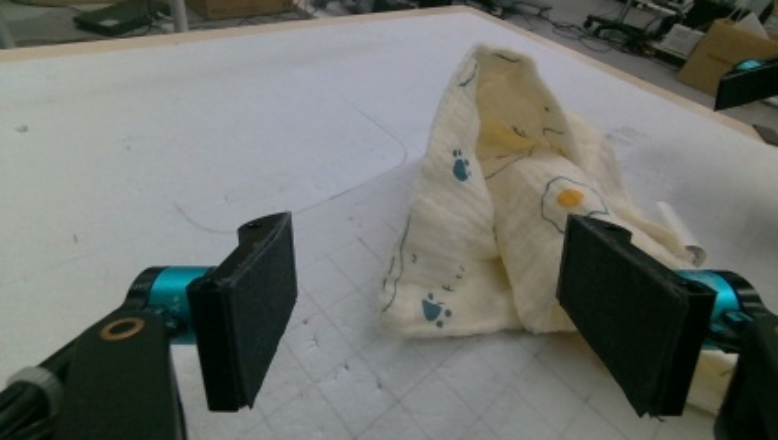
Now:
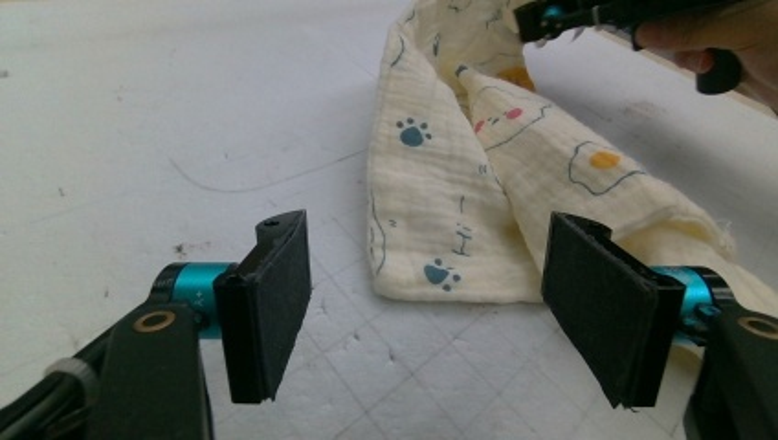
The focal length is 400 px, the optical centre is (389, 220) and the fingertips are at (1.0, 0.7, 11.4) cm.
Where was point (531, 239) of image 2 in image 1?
[512, 272]
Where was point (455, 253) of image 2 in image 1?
[445, 289]
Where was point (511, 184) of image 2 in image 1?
[497, 220]
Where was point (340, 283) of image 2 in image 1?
[331, 316]
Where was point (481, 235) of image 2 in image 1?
[471, 273]
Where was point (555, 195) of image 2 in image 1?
[530, 231]
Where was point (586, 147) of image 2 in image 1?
[555, 184]
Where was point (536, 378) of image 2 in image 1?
[516, 402]
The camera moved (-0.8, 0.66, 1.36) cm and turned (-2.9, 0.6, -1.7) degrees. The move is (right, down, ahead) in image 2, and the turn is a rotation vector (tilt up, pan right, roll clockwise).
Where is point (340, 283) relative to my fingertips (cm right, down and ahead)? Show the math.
In image 1: (331, 316)
Lens distortion: small
Without the rotation = (331, 316) rotated by (2.9, -0.6, 1.7) degrees = (325, 293)
Shift in x = 325 - 340 = -15 px
Pixels from centre = 325 - 389 = -64 px
Depth = (focal length · move right - pixels from centre · move ahead) / shift = (400 · (-0.8) - (-64) · 1.36) / (-15) = (-320 - (-87.04)) / (-15) = -232.96 / (-15) = 15.5 cm
Right of the camera = (x - centre x) · depth / focal length = (340 - 389) · 15.5 / 400 = -1.9 cm
Down from the camera = (y - centre y) · depth / focal length = (283 - 220) · 15.5 / 400 = 2.4 cm
From the fingertips = (right, down, depth) - fingertips = (-1.9, 2.4, 15.5) - (1.0, 0.7, 11.4) = (-2.9, 1.7, 4.1) cm
Between the fingers? no
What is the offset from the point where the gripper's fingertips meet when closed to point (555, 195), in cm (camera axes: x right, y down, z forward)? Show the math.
In image 1: (530, 231)
Lens distortion: small
Without the rotation = (530, 231) rotated by (2.9, -0.6, 1.7) degrees = (525, 215)
Shift in x = 525 - 555 = -30 px
Pixels from centre = 525 - 389 = 136 px
Depth = (focal length · move right - pixels from centre · move ahead) / shift = (400 · (-0.8) - 136 · 1.36) / (-30) = (-320 - 184.96) / (-30) = -504.96 / (-30) = 16.8 cm
Right of the camera = (x - centre x) · depth / focal length = (555 - 389) · 16.8 / 400 = 7.0 cm
Down from the camera = (y - centre y) · depth / focal length = (195 - 220) · 16.8 / 400 = -1.1 cm
From the fingertips = (right, down, depth) - fingertips = (7.0, -1.1, 16.8) - (1.0, 0.7, 11.4) = (6.0, -1.8, 5.4) cm
Between the fingers? no
